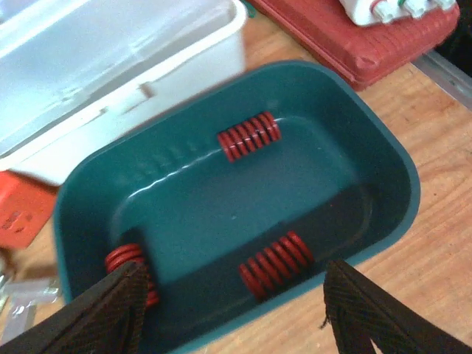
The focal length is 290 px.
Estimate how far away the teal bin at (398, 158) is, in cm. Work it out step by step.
Physical size ≈ 24.4 cm
Opposite edges: (63, 293), (384, 125)
Apparent size = √((384 - 63)² + (293 - 125)²) = 362 px
Distance from the camera = focal length · physical size / apparent size = 290 · 24.4 / 362 = 19.5 cm
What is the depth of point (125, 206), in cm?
27.4
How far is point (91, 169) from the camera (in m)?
0.233
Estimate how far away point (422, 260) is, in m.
0.215
